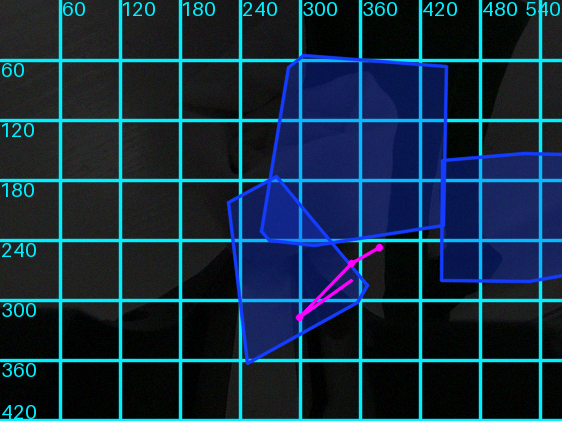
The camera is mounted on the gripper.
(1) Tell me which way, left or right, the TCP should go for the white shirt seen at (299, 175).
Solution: Right.
